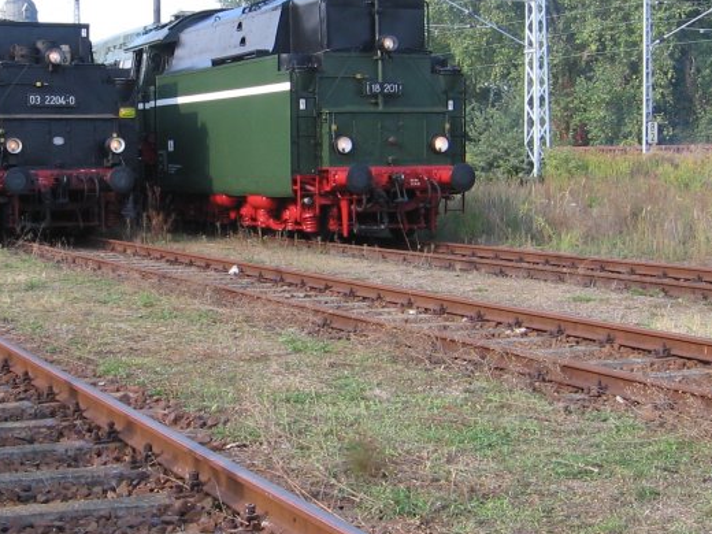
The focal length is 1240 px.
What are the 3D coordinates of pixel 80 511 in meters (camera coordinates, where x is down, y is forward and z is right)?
(1.05, 5.31, -1.18)

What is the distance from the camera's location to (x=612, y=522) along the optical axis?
524 centimetres

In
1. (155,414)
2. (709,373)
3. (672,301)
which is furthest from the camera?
(672,301)

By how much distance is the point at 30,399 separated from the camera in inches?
298

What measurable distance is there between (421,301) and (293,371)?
9.98ft

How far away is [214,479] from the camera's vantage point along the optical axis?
18.2ft

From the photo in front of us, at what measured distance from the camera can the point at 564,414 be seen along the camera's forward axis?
285 inches

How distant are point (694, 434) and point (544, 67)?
72.2 ft

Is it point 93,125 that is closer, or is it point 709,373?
point 709,373

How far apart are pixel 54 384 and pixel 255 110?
391 inches

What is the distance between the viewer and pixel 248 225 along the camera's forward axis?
19035 mm

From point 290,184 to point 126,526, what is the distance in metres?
11.6

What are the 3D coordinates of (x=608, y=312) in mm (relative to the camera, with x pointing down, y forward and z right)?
(390, 11157, 2184)

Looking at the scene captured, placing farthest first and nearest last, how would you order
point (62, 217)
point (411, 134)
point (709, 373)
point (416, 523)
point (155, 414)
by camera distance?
point (62, 217)
point (411, 134)
point (709, 373)
point (155, 414)
point (416, 523)

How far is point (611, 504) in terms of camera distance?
5513 mm

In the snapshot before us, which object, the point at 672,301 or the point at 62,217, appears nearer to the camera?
the point at 672,301

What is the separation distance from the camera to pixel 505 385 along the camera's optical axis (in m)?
7.99

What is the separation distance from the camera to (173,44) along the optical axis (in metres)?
21.2

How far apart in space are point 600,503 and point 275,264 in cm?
989

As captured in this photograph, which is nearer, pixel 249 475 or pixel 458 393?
pixel 249 475

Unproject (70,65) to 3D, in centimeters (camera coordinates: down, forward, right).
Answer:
(-308, 1857, -435)

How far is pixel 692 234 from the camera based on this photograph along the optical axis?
16430 mm

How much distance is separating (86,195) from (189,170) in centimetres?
181
